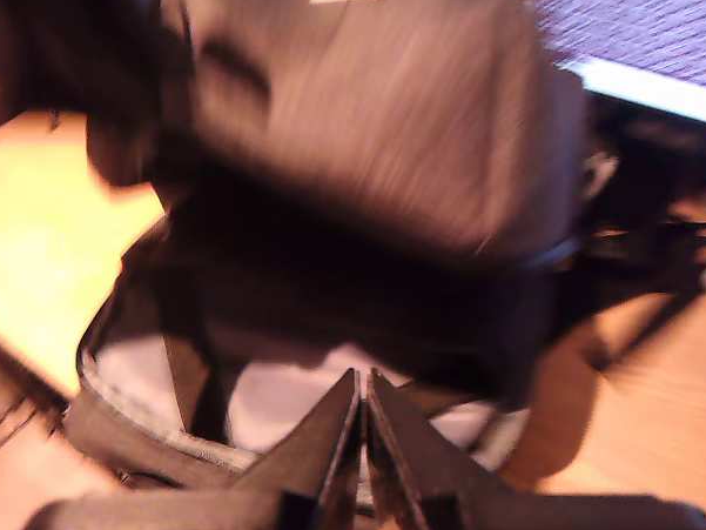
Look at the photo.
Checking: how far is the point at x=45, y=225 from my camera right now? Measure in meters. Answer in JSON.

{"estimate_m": 0.598}

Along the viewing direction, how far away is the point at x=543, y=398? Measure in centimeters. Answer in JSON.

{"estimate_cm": 42.6}

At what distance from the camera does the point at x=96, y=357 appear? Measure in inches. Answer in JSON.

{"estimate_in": 12.9}

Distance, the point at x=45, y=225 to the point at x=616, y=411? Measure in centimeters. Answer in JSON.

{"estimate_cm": 60.0}

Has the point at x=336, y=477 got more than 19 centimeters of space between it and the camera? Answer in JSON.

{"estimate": false}

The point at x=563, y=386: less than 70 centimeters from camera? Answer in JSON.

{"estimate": true}

